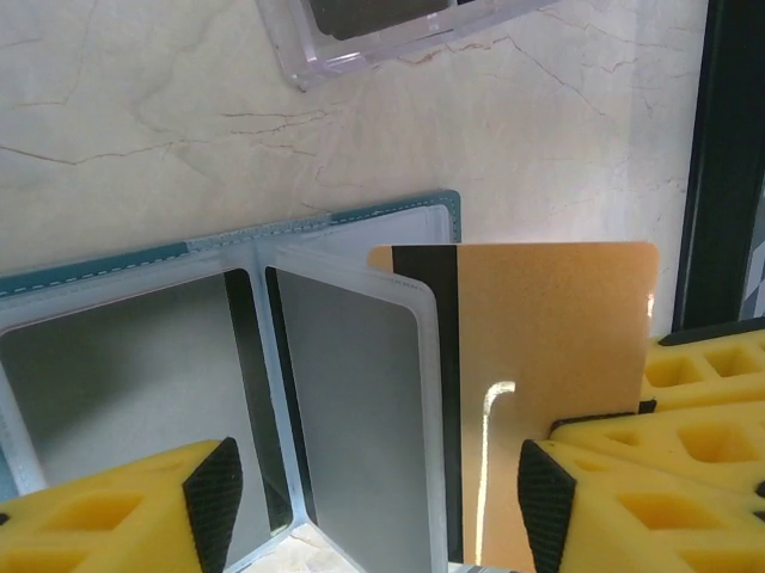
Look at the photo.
tool tip to the card holder seen at (x=261, y=337), in tool frame
[a] 1.2 inches left, 0.2 inches up and 1.6 inches forward
[b] 1.2 inches right, 0.2 inches up and 1.6 inches forward
Answer: a
